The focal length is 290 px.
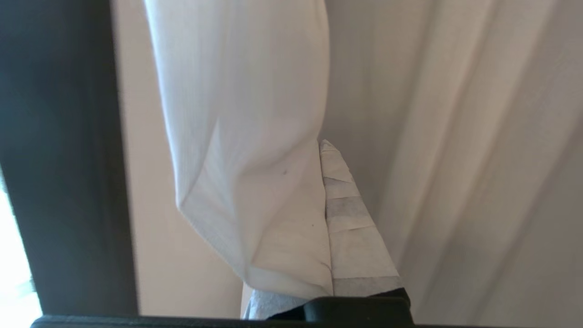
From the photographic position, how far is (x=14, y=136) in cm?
28.2

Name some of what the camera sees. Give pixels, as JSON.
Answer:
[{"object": "curtains", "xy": [246, 137]}]
